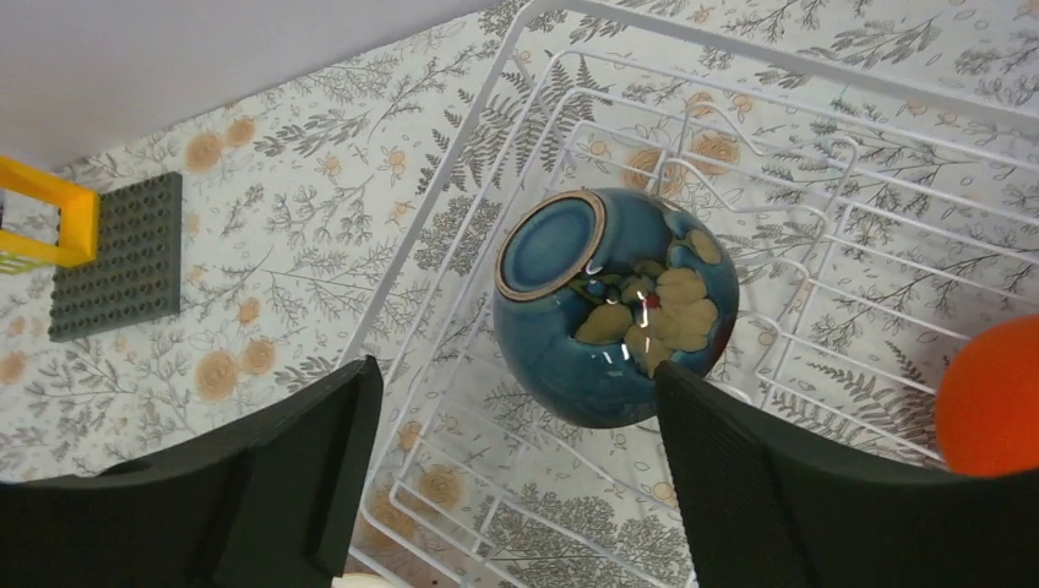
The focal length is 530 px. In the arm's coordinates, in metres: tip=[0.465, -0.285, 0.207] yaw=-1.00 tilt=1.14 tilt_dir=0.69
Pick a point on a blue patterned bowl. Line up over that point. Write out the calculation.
Blue patterned bowl: at (615, 272)
Going straight down, the gripper lands at: (562, 390)
Error right in the image ≈ 0.026 m
Error up in the image ≈ 0.045 m
Image right, in the arm's axes = (cos(yaw), sin(yaw)) = (cos(-1.00), sin(-1.00)) = (0.540, -0.841)
Image up, in the arm's axes = (-sin(yaw), cos(yaw)) = (0.841, 0.540)
Move = error right × image right + error up × image up = 0.026 × (0.540, -0.841) + 0.045 × (0.841, 0.540) = (0.052, 0.002) m
Target = tip + move = (0.465, -0.285) + (0.052, 0.002) = (0.517, -0.283) m
Distance to move = √(0.052² + 0.002²) = 0.052 m
Lined up before the move (within 0.02 m)? 0.052 ≥ 0.02, so no
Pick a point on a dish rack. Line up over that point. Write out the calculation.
Dish rack: at (864, 211)
Going straight down, the gripper lands at: (562, 390)
Error right in the image ≈ 0.168 m
Error up in the image ≈ 0.111 m
Image right, in the arm's axes = (cos(yaw), sin(yaw)) = (cos(-1.00), sin(-1.00)) = (0.540, -0.841)
Image up, in the arm's axes = (-sin(yaw), cos(yaw)) = (0.841, 0.540)
Move = error right × image right + error up × image up = 0.168 × (0.540, -0.841) + 0.111 × (0.841, 0.540) = (0.184, -0.081) m
Target = tip + move = (0.465, -0.285) + (0.184, -0.081) = (0.649, -0.366) m
Distance to move = √(0.184² + (-0.081)²) = 0.201 m
Lined up before the move (within 0.02 m)? 0.201 ≥ 0.02, so no
